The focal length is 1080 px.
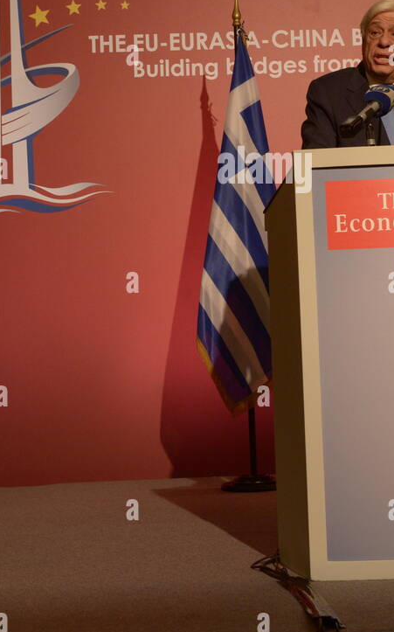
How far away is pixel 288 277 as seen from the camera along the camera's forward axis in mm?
2698

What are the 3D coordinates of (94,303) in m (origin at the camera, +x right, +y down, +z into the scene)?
(-0.45, -0.06, 4.83)

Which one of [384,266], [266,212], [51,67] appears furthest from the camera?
[51,67]

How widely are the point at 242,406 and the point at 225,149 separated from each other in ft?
3.45

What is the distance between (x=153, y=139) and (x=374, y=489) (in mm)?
2690

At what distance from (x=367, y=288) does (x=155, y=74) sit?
8.47ft

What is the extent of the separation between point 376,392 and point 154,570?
0.82m

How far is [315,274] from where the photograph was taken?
2.54 meters

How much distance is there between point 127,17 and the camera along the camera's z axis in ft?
15.8

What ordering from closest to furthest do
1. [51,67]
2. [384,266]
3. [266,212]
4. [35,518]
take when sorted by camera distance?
[384,266] → [266,212] → [35,518] → [51,67]

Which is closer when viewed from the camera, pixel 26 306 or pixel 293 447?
pixel 293 447

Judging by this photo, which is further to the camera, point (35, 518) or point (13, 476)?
point (13, 476)

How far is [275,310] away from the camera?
9.57 feet

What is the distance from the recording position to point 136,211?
484cm

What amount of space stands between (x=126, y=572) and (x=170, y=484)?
5.69 feet

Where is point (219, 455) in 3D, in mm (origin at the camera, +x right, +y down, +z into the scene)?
(103, 614, 4840)

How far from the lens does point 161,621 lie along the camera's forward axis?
235cm

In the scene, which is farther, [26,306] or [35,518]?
[26,306]

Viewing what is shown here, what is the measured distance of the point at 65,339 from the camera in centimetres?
483

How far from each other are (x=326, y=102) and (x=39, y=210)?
5.81ft

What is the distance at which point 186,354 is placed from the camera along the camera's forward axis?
484 cm

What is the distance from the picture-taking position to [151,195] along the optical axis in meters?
4.83

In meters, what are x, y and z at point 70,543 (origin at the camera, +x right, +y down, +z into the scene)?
(-0.39, 0.69, 3.42)
